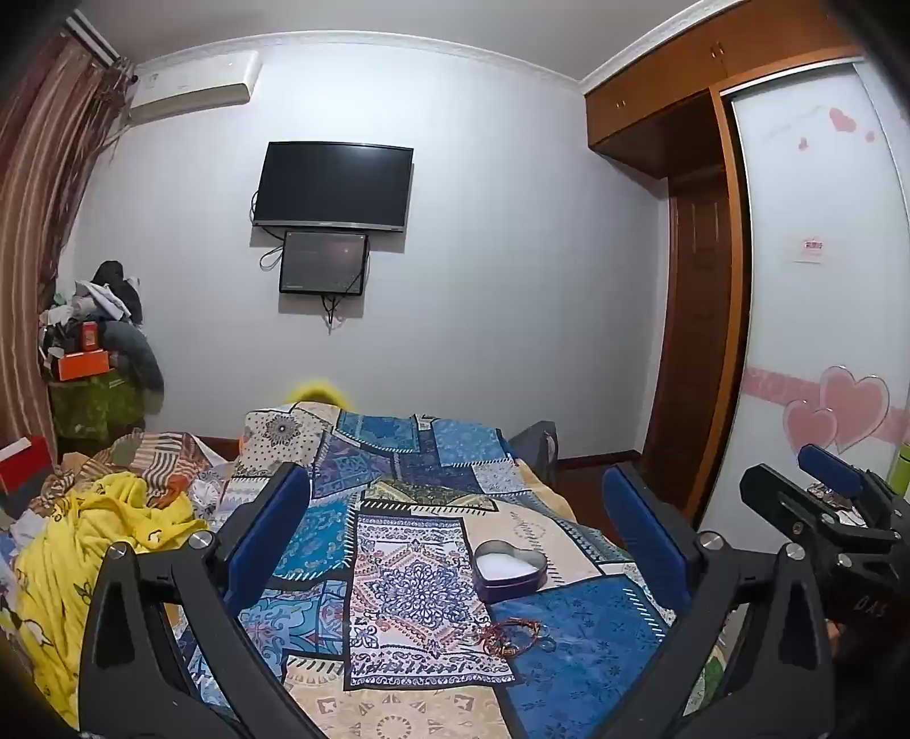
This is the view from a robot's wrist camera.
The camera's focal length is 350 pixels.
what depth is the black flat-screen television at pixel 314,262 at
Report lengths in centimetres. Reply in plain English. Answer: 142.8cm, roughly.
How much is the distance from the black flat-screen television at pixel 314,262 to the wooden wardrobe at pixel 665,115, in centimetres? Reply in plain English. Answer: Estimated: 185.1cm.
